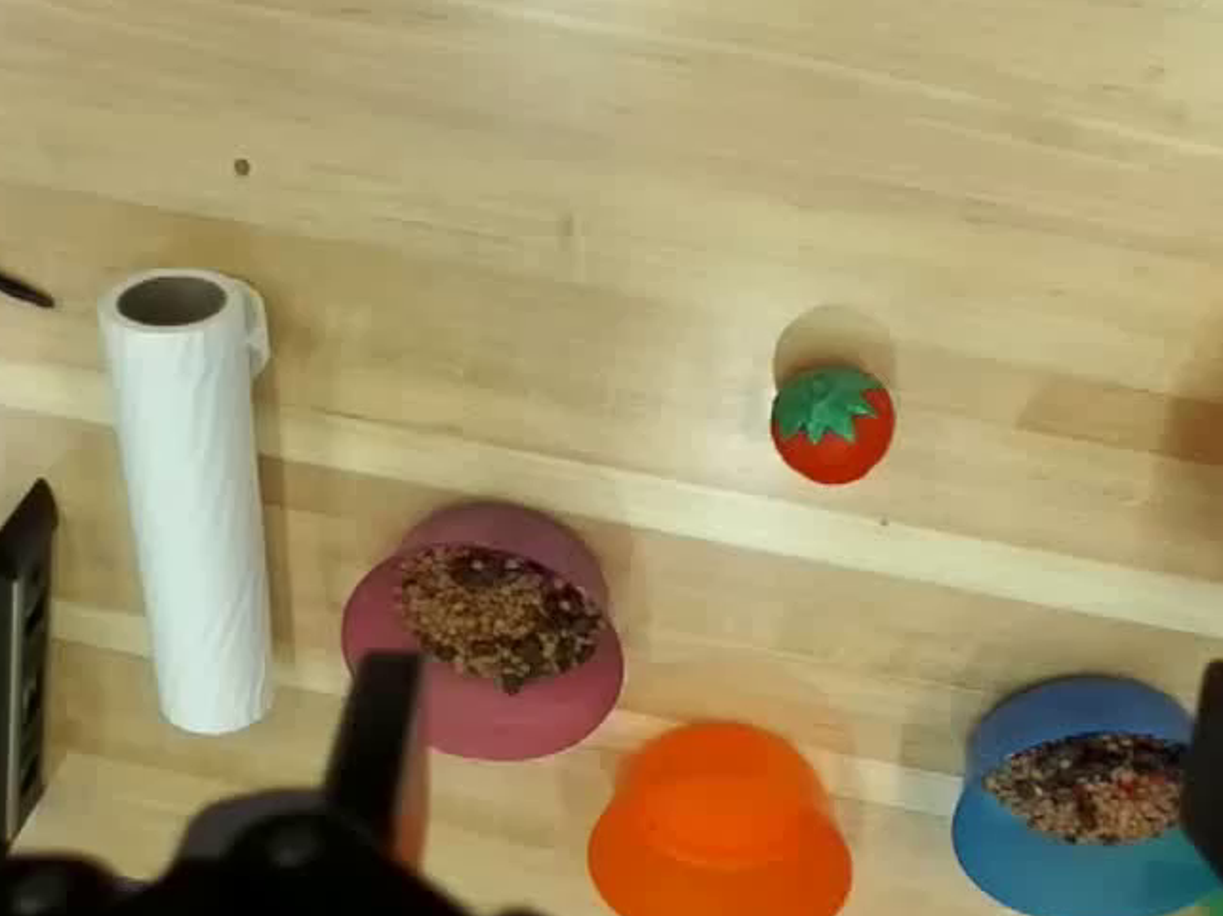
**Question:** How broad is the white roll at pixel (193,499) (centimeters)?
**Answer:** ~5.3 centimeters

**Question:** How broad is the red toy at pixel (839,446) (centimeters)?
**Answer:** ~4.4 centimeters

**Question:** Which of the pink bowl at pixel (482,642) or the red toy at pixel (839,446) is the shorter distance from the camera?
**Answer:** the red toy

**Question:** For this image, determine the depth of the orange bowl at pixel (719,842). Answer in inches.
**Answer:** ~26.9 inches

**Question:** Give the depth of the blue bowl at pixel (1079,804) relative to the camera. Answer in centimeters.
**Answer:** ~61.7 centimeters

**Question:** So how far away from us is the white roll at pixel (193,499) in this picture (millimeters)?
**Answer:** ~556 millimeters

